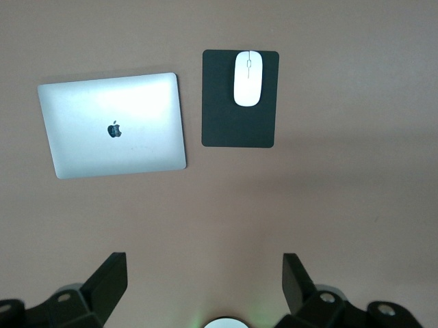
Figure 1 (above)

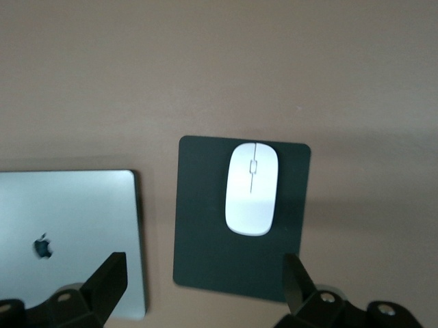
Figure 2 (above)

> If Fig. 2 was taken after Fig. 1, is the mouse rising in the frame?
no
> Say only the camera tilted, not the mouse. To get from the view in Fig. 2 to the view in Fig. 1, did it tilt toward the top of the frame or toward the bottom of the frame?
toward the bottom of the frame
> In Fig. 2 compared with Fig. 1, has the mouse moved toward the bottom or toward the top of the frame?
toward the bottom
